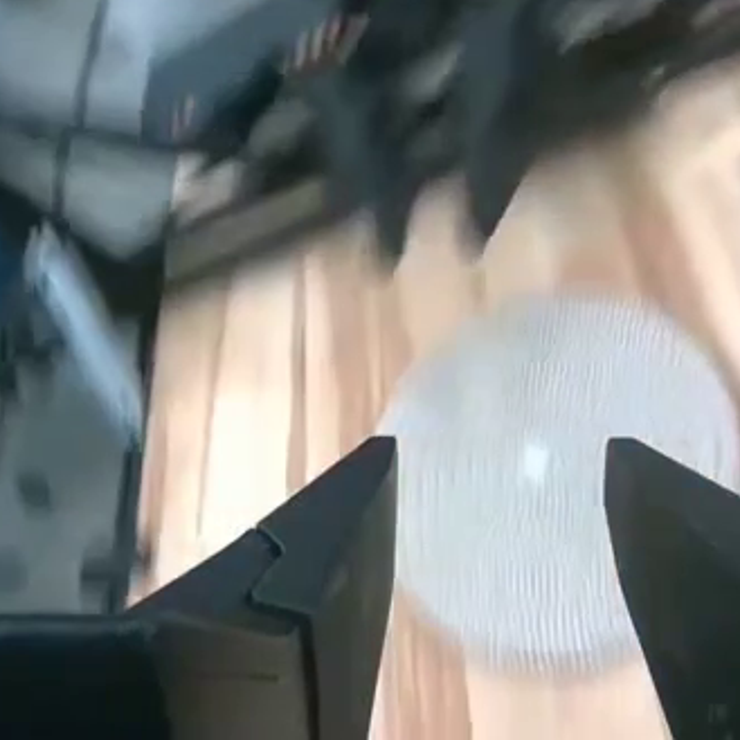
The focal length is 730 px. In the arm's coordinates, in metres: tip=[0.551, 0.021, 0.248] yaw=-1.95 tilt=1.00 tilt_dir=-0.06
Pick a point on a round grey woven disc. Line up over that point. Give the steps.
Round grey woven disc: at (567, 372)
Where the gripper would land: (729, 678)
Offset right in the image ≈ -0.050 m
Offset up in the image ≈ 0.153 m
Image right, in the arm's axes = (cos(yaw), sin(yaw)) = (cos(-1.95), sin(-1.95)) = (-0.370, -0.929)
Image up, in the arm's axes = (-sin(yaw), cos(yaw)) = (0.929, -0.370)
Move = offset right * image right + offset up * image up = -0.050 * (-0.370, -0.929) + 0.153 * (0.929, -0.370) = (0.161, -0.010) m
Target = tip + move = (0.551, 0.021) + (0.161, -0.010) = (0.712, 0.011) m
Length of the move = sqrt(0.161^2 + (-0.010)^2) = 0.161 m
Already lined up (within 0.02 m)? 0.161 >= 0.02, so no
